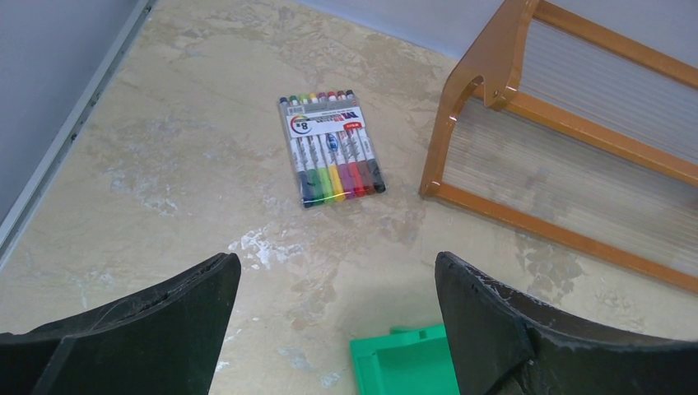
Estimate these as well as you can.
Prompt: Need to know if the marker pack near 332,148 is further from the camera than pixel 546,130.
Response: no

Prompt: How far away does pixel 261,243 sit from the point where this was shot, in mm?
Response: around 381mm

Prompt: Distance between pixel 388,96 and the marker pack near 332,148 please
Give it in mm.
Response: around 120mm

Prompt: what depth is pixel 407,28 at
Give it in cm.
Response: around 50.2cm

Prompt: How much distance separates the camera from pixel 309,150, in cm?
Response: around 41.4cm

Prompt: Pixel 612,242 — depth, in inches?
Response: around 19.0in

